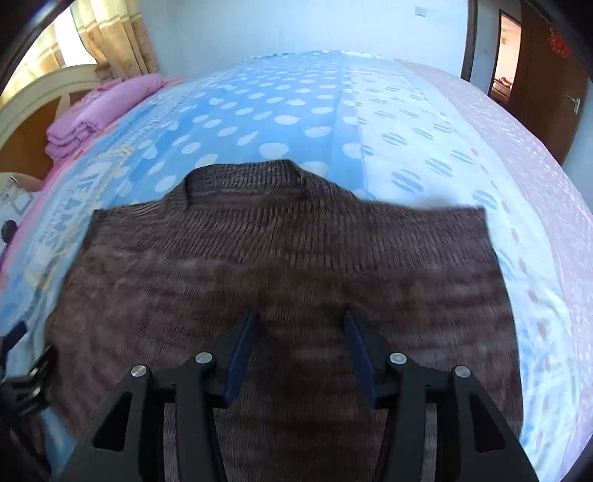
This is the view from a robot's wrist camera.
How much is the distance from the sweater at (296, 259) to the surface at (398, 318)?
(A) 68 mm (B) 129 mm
(A) 68 mm
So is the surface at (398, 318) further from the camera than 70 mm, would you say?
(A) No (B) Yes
(B) Yes
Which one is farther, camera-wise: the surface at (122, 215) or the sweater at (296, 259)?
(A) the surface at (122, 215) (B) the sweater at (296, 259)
(A) the surface at (122, 215)
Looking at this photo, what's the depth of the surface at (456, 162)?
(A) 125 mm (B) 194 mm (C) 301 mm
(B) 194 mm
